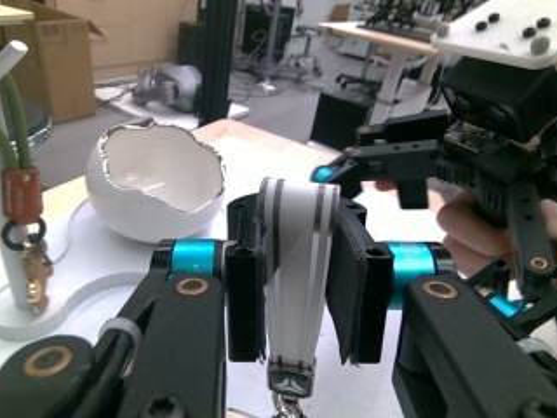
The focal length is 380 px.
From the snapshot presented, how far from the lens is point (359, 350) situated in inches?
3.37

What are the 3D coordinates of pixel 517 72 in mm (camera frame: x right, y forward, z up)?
(101, 165, 58)

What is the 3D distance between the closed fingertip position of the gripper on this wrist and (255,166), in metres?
0.482

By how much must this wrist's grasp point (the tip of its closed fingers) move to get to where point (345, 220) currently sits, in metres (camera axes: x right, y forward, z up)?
(0.014, -0.017, 0.005)

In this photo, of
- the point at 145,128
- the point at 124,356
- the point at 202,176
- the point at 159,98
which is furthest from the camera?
the point at 159,98

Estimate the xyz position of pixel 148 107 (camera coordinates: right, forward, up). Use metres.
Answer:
(-0.808, 2.303, 0.634)

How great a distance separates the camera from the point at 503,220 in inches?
7.66

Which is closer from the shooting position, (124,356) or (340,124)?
(124,356)

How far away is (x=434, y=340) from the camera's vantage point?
62mm

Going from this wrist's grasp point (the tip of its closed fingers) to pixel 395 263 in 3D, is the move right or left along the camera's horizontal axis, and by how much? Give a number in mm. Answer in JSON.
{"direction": "right", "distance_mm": 22}

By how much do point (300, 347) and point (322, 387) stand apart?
0.672ft

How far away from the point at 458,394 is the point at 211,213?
32.1cm

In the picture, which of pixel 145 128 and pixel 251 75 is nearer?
pixel 145 128

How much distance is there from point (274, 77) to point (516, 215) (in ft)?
11.612

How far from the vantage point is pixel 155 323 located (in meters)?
0.060

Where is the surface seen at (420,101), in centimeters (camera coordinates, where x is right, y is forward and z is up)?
(85.5, 233.7, 64.9)

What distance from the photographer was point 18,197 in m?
0.223

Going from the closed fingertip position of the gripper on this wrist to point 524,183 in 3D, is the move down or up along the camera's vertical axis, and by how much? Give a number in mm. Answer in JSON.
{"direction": "up", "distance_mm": 19}

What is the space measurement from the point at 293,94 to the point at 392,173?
3.113 m

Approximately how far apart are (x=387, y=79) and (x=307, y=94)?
1451 mm

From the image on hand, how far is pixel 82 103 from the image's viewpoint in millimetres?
2083

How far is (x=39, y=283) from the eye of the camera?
10.53 inches

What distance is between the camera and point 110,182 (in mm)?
311

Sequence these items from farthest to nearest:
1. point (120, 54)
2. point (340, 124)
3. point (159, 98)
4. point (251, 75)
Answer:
1. point (251, 75)
2. point (120, 54)
3. point (159, 98)
4. point (340, 124)

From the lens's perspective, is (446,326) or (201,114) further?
(201,114)

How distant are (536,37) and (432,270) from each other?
4.88 inches

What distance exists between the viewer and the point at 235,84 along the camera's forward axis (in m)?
3.121
